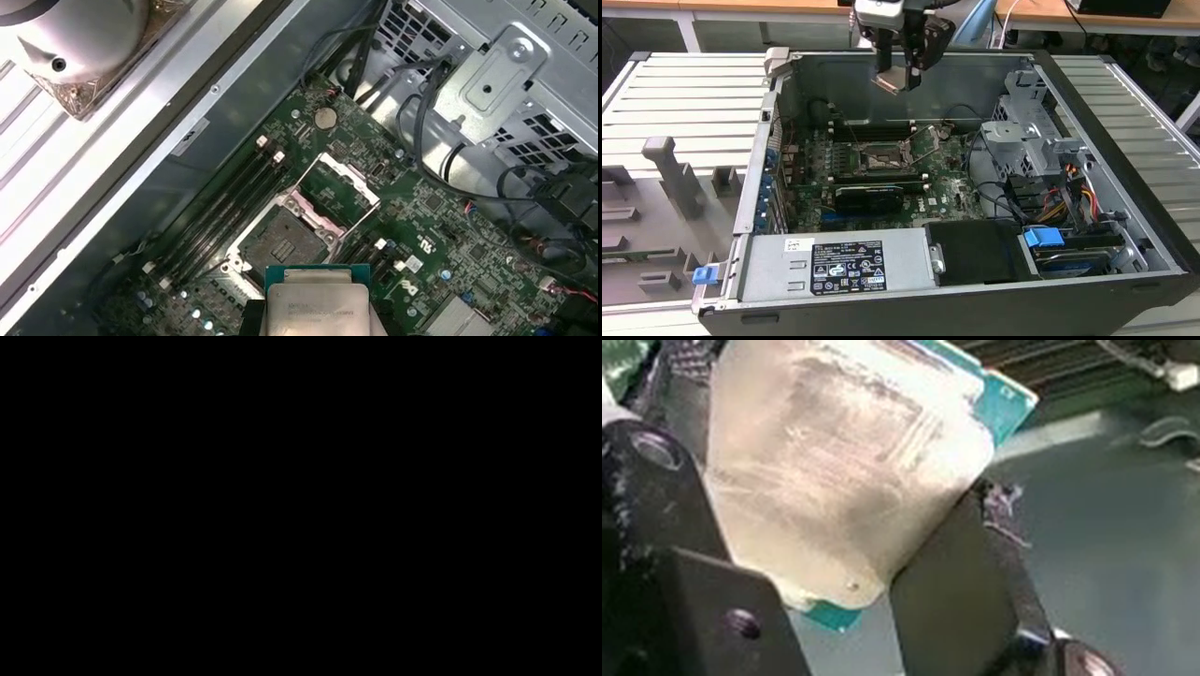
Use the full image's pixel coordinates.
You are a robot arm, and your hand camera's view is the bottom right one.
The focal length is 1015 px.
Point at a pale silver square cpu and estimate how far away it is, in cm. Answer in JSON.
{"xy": [850, 440], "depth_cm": 14.5}
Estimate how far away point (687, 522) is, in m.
0.10
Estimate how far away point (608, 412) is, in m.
0.12
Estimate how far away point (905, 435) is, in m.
0.14
